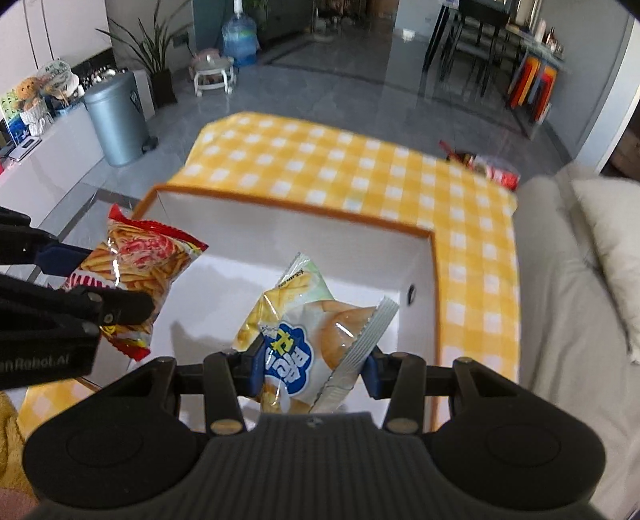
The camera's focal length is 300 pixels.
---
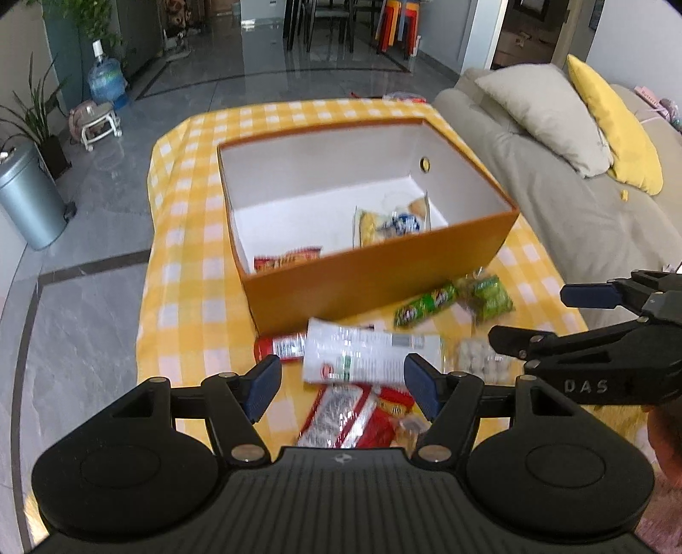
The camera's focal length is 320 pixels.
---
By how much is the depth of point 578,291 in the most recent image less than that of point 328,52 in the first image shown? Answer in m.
1.98 metres

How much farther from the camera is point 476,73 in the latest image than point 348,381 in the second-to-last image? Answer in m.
0.66 metres

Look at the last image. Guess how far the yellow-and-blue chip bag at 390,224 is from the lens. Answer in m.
0.36 metres

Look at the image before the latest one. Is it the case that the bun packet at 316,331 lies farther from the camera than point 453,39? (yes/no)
No

